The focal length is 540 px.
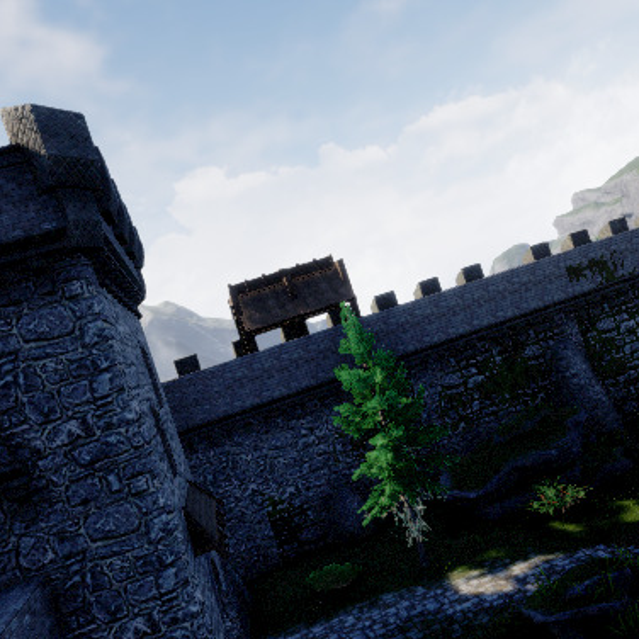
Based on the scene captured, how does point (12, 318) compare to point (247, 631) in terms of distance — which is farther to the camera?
point (247, 631)

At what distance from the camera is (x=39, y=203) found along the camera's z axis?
12445 millimetres

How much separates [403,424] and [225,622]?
9.84 metres

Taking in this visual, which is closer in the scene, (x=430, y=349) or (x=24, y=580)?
(x=24, y=580)

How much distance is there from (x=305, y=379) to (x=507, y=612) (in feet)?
46.4

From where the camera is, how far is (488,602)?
56.9 feet

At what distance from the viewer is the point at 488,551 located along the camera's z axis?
2058 cm

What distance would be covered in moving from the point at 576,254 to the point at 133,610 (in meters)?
28.9

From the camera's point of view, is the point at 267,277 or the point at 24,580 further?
the point at 267,277

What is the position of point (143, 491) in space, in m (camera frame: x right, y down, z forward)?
(-4.26, 4.19, 12.69)

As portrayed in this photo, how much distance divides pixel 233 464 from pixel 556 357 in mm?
18770

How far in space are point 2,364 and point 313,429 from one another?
17712 mm

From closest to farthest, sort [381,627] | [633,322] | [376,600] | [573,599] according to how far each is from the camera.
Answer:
[573,599]
[381,627]
[376,600]
[633,322]

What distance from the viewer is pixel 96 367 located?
12.8 metres

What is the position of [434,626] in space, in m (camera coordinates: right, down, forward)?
(3.67, 9.93, 17.09)

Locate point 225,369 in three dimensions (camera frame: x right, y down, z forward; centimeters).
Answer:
(-474, 258, 2677)

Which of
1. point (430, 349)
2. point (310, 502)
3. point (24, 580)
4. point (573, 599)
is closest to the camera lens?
point (24, 580)

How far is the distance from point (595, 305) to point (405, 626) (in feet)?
72.9

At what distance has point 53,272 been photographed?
1279cm

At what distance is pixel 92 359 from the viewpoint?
41.9ft

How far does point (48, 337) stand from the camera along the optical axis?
1261 cm

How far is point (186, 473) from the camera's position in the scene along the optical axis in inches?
789

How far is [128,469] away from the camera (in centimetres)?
1267
